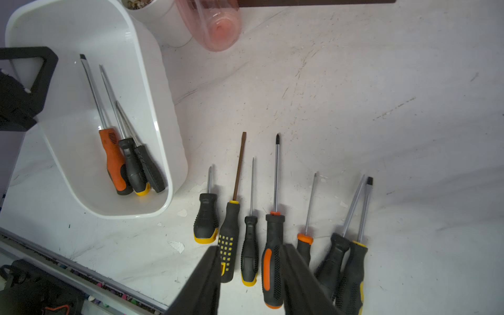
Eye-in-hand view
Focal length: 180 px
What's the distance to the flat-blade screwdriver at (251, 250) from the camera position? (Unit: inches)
Looking through the camera, the flat-blade screwdriver at (251, 250) is about 8.8 in away.
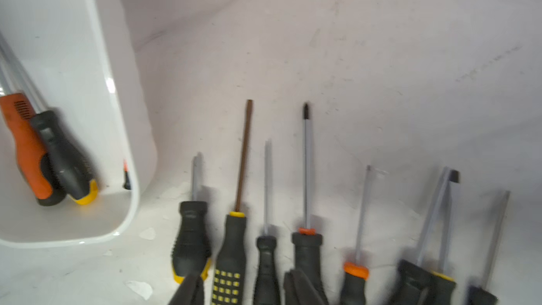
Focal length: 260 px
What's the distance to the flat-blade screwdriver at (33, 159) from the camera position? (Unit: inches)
Looking through the camera, the flat-blade screwdriver at (33, 159) is about 9.3 in away.
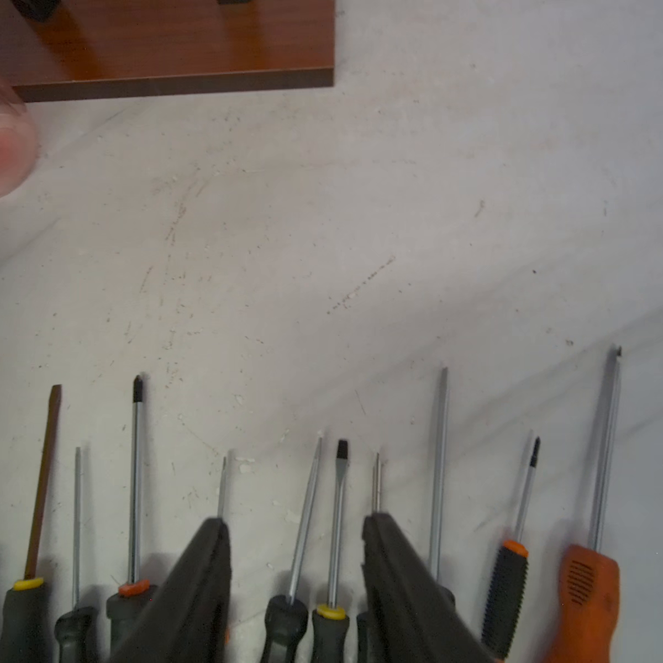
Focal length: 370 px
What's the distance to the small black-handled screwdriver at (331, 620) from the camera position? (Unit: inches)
Looking through the camera, the small black-handled screwdriver at (331, 620) is about 6.9 in away.
